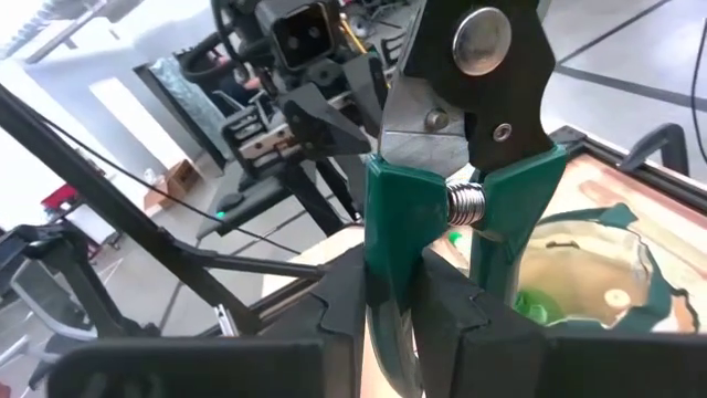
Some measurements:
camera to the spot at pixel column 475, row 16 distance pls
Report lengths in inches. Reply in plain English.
The estimated depth of the spot at pixel column 475, row 16 from the camera is 2.7 in.
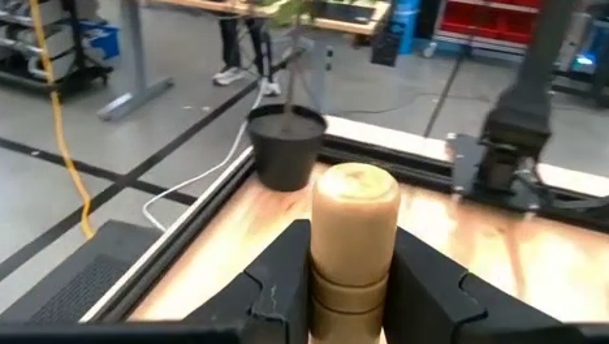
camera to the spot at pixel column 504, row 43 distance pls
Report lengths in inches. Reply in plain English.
The estimated depth of the spot at pixel column 504, row 43 from the camera is 165.8 in.
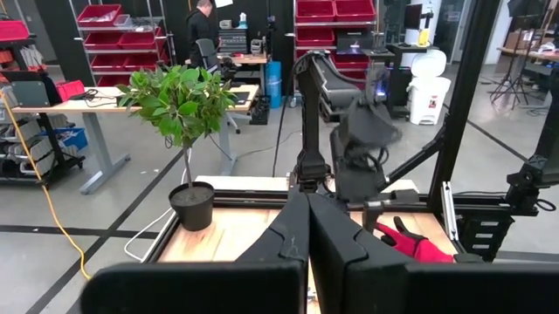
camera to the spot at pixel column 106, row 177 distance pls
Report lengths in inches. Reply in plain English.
The estimated depth of the spot at pixel column 106, row 177 from the camera is 105.8 in.
